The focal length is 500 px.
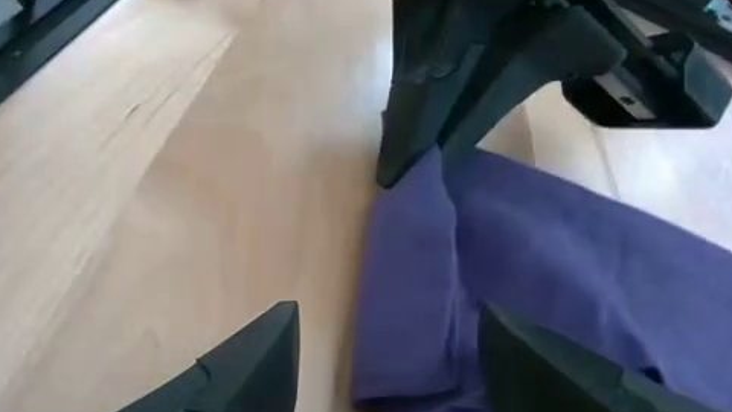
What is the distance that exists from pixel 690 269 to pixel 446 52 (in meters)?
0.140

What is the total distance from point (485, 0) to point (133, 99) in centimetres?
11.5

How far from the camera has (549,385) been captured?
76mm

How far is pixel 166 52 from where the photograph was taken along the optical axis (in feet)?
0.585

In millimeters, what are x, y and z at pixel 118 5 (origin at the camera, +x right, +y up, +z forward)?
(-93, 75, 185)

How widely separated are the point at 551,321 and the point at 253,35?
157 millimetres

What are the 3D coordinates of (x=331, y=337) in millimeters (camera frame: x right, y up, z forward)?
(-9, -35, 129)

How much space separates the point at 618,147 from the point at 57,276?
0.864 feet

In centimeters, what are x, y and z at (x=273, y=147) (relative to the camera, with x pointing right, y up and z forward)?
(-3.1, 2.0, 16.8)

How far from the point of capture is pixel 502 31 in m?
0.167

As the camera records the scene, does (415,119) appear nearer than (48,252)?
No

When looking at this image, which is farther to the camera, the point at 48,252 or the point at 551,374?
the point at 48,252

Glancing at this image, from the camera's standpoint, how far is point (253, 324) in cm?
8.9

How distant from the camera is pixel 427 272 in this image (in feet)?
0.463

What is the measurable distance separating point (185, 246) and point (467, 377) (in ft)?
0.269

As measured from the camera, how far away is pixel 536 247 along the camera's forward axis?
0.568 ft

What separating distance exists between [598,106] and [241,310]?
17.7 cm

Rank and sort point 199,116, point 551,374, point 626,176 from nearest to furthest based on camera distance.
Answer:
point 551,374, point 199,116, point 626,176

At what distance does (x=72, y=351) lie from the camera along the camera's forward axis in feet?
0.334

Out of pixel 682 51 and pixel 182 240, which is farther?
pixel 682 51

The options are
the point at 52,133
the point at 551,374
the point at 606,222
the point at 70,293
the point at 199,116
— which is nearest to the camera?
the point at 551,374

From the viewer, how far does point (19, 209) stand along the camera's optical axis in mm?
117

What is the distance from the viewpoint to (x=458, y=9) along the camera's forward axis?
15.8 cm
